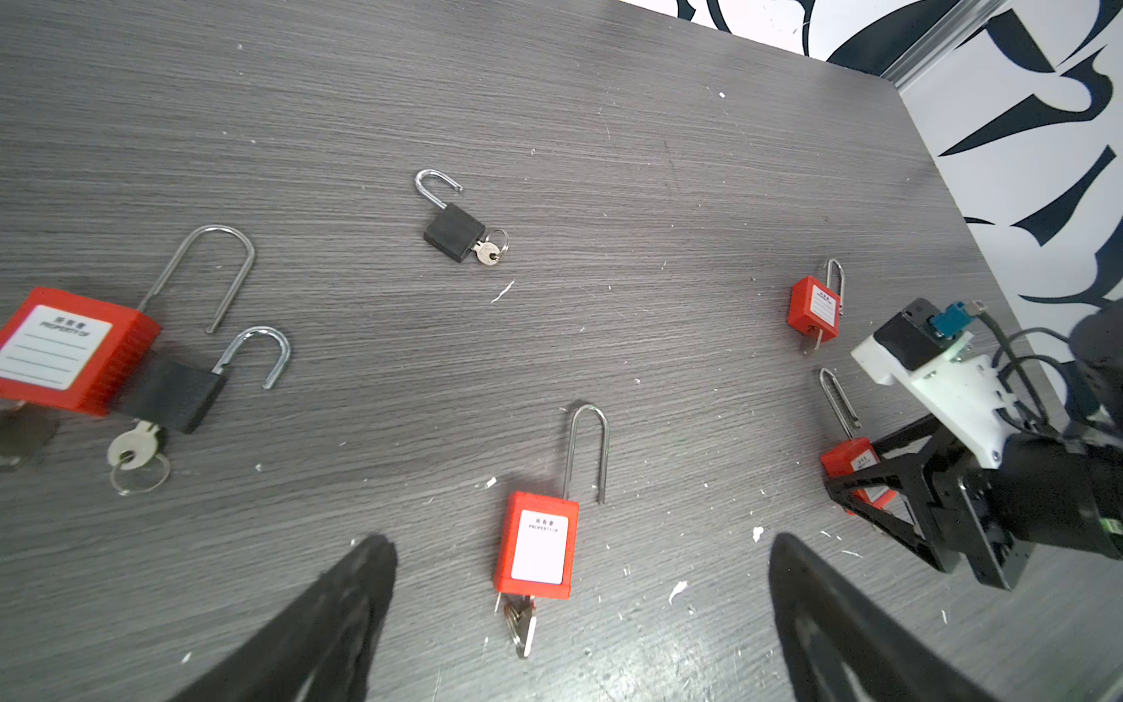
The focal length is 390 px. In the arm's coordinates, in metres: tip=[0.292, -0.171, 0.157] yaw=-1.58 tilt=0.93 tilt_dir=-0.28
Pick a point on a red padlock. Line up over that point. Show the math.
Red padlock: pixel (540, 530)
Where the gripper would land: (483, 539)
Error right in the picture ≈ 0.027 m
Error up in the picture ≈ 0.004 m
Picture right, in the arm's axes = (cos(yaw), sin(yaw)) = (cos(-1.58), sin(-1.58)) = (-0.009, -1.000)
Picture up, in the arm's axes = (-sin(yaw), cos(yaw)) = (1.000, -0.009)
Move = error right × picture right + error up × picture up = 0.027 × (-0.009, -1.000) + 0.004 × (1.000, -0.009) = (0.004, -0.027) m
Goal = tip + move = (0.292, -0.171) + (0.004, -0.027) = (0.296, -0.198) m
Length of the move = √(0.004² + (-0.027)²) = 0.027 m
Lined up already (within 0.02 m)? 0.027 ≥ 0.02, so no
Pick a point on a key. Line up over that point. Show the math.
Key: pixel (134, 447)
Where the gripper would land: (483, 539)
Error right in the picture ≈ -0.161 m
Error up in the picture ≈ 0.039 m
Picture right, in the arm's axes = (cos(yaw), sin(yaw)) = (cos(-1.58), sin(-1.58)) = (-0.009, -1.000)
Picture up, in the arm's axes = (-sin(yaw), cos(yaw)) = (1.000, -0.009)
Move = error right × picture right + error up × picture up = -0.161 × (-0.009, -1.000) + 0.039 × (1.000, -0.009) = (0.040, 0.161) m
Goal = tip + move = (0.292, -0.171) + (0.040, 0.161) = (0.332, -0.010) m
Length of the move = √(0.040² + 0.161²) = 0.166 m
Lined up already (within 0.02 m)? 0.166 ≥ 0.02, so no
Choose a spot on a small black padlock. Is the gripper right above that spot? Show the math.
Small black padlock: pixel (458, 235)
Where the gripper would land: (483, 539)
Error right in the picture ≈ -0.035 m
Error up in the picture ≈ 0.173 m
Picture right, in the arm's axes = (cos(yaw), sin(yaw)) = (cos(-1.58), sin(-1.58)) = (-0.009, -1.000)
Picture up, in the arm's axes = (-sin(yaw), cos(yaw)) = (1.000, -0.009)
Move = error right × picture right + error up × picture up = -0.035 × (-0.009, -1.000) + 0.173 × (1.000, -0.009) = (0.173, 0.033) m
Goal = tip + move = (0.292, -0.171) + (0.173, 0.033) = (0.465, -0.138) m
Length of the move = √(0.173² + 0.033²) = 0.176 m
Lined up (within 0.02 m)? 0.176 ≥ 0.02, so no
